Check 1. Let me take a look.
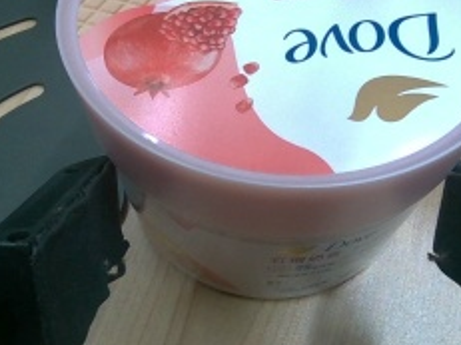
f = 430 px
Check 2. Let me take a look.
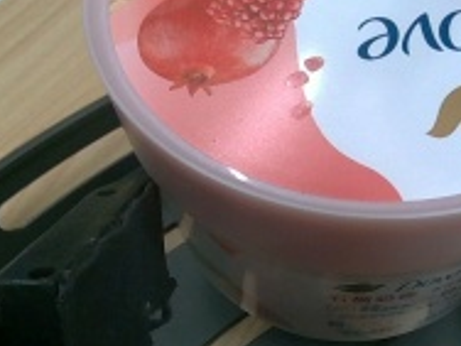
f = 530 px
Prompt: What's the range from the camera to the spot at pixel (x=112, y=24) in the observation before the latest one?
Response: 7.9 centimeters

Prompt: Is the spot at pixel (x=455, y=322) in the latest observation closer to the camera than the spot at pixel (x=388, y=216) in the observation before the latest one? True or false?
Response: false

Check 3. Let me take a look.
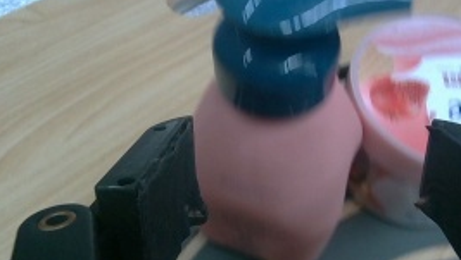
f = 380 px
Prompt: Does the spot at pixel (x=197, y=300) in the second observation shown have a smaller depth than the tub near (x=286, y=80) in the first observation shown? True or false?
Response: false

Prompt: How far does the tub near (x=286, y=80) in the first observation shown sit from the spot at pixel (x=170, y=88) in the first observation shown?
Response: 1.9 centimeters

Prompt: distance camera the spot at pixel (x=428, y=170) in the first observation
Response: 6.7 centimeters

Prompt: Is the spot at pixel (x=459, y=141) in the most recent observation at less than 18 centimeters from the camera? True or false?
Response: true

